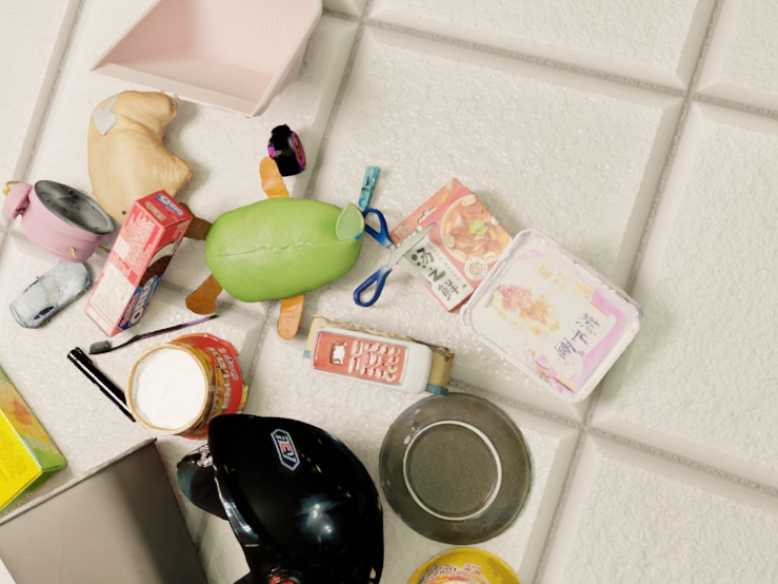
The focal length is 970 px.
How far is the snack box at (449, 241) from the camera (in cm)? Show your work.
Edges: (400, 221), (468, 299)
Physical span: about 12.3 cm
Apparent span = sqrt((468 - 400)^2 + (299 - 221)^2) = 103 px
Distance = focal length * physical span / apparent span = 970 * 12.3 / 103 = 115.8 cm
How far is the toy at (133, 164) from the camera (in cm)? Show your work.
Edges: (122, 91), (122, 222)
Physical span: about 17.0 cm
Apparent span = 222 - 91 = 131 px
Distance = focal length * physical span / apparent span = 970 * 17.0 / 131 = 125.9 cm
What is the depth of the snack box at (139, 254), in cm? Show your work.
Edges: (170, 196), (100, 330)
Physical span: about 18.8 cm
Apparent span = sqrt((170 - 100)^2 + (330 - 196)^2) = 151 px
Distance = focal length * physical span / apparent span = 970 * 18.8 / 151 = 120.8 cm
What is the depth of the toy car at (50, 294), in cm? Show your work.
Edges: (16, 322), (86, 265)
Physical span: about 12.2 cm
Apparent span = sqrt((86 - 16)^2 + (322 - 265)^2) = 90 px
Distance = focal length * physical span / apparent span = 970 * 12.2 / 90 = 131.5 cm
